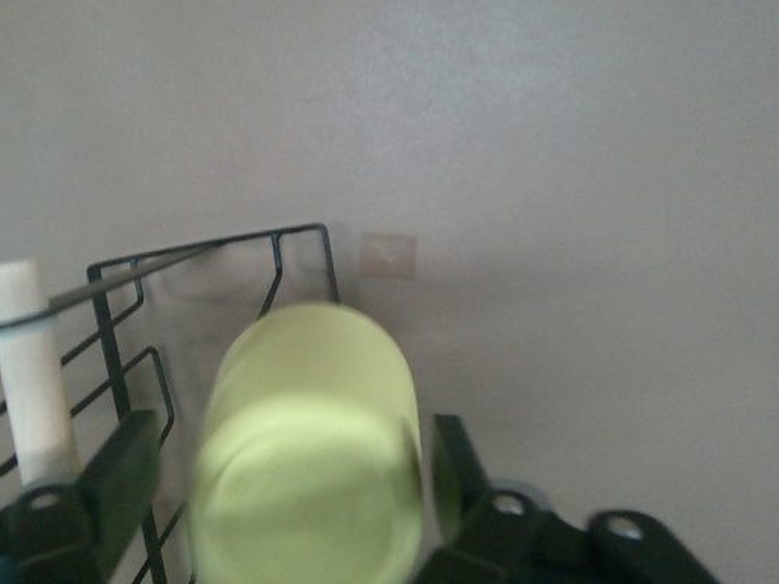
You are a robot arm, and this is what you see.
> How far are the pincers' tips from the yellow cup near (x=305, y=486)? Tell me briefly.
The distance from the fingertips to the yellow cup near (x=305, y=486) is 41 mm.
